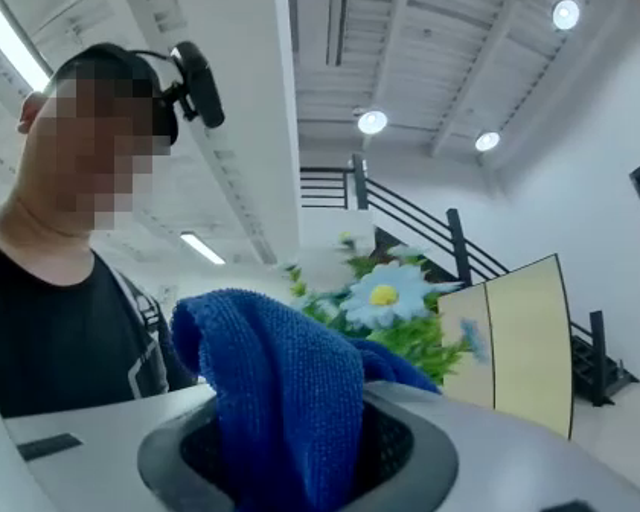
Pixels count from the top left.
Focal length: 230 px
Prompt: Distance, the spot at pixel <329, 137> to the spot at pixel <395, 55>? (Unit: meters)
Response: 2.54 m

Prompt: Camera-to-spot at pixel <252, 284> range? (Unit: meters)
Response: 4.49 m

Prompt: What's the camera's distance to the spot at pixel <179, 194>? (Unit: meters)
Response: 2.43 m

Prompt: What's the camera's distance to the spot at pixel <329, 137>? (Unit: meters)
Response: 5.67 m

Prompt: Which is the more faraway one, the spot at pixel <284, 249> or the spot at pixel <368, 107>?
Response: the spot at pixel <368, 107>

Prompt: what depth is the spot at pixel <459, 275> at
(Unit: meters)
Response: 3.44 m

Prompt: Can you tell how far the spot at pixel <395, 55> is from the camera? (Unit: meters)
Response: 3.59 m

